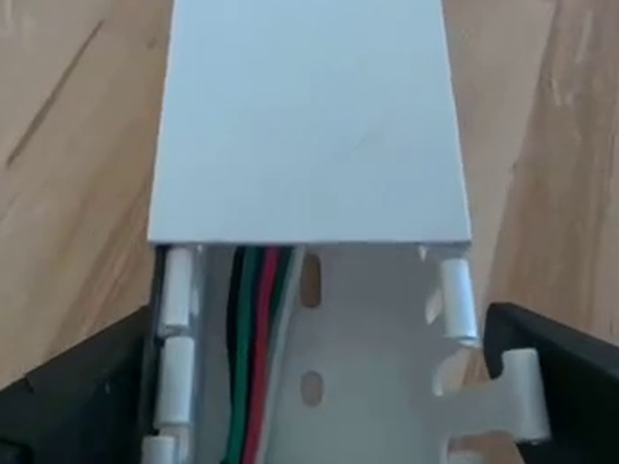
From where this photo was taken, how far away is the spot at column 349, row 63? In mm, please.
roughly 103 mm
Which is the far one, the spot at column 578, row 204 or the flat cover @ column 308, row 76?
the spot at column 578, row 204
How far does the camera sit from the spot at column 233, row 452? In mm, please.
roughly 111 mm
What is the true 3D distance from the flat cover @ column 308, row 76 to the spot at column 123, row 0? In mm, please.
roughly 101 mm
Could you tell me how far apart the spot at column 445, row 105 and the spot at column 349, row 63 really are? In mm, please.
roughly 18 mm
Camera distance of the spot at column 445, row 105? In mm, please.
roughly 100 mm
